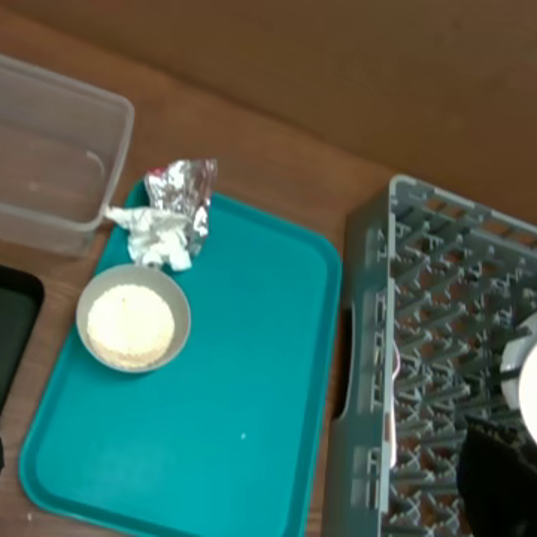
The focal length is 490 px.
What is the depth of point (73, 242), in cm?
52.6
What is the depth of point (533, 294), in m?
0.753
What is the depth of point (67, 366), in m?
0.517
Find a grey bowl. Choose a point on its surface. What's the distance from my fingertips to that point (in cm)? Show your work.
Where the fingertips would meet: pixel (226, 441), depth ≈ 9.5 cm
Grey bowl: pixel (129, 275), depth ≈ 55.0 cm
Forward = object depth - fingertip depth = 55.0 - 9.5 = 45.5 cm
Right of the fingertips ≈ -11.5 cm
Down from the fingertips ≈ -2.8 cm
Distance = √(forward² + right² + down²) = √(45.5² + (-11.5)² + (-2.8)²) = 47.0 cm
